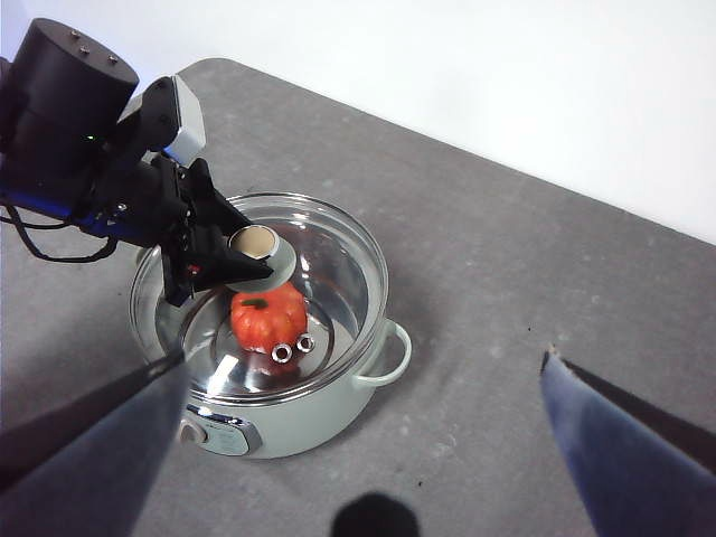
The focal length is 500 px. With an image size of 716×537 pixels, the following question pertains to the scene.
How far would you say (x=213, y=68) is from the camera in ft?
3.302

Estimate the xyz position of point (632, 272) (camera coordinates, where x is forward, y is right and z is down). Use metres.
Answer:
(0.699, 0.366, 0.008)

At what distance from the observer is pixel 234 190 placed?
0.774 m

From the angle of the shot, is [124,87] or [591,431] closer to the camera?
[591,431]

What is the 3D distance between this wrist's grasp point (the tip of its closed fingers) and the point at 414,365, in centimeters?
47.3

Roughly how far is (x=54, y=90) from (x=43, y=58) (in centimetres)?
1.7

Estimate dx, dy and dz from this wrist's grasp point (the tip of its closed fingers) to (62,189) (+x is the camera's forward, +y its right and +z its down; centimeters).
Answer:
(19.3, -19.6, -7.6)

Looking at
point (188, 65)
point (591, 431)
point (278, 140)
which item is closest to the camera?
point (591, 431)

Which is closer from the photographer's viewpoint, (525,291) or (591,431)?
(591,431)

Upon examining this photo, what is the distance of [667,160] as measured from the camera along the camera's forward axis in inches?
27.72

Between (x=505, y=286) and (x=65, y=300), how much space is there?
563 mm

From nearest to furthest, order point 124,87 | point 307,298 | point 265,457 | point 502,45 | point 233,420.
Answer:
point 124,87, point 233,420, point 265,457, point 307,298, point 502,45

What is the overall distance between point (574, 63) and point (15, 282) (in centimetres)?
78.8

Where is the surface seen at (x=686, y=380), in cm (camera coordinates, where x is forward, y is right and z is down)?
(59.4, 37.4, 13.4)

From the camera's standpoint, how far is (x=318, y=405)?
1.451 ft

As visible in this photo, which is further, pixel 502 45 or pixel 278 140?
pixel 278 140

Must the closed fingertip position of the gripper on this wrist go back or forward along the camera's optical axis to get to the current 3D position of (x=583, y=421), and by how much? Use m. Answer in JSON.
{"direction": "back", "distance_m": 0.024}

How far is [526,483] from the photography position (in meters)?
0.512

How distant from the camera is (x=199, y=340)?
555 mm

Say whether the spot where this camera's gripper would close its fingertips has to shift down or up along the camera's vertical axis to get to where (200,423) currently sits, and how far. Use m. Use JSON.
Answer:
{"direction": "down", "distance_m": 0.108}

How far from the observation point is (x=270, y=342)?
0.515 meters

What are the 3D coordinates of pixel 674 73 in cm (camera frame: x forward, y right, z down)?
(62.5, 37.9, -23.9)

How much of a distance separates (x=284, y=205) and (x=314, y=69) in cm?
48.9

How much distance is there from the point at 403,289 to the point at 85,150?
16.81 inches

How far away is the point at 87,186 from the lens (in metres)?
0.333

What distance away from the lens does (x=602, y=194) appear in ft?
2.602

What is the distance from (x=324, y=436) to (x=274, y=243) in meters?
0.198
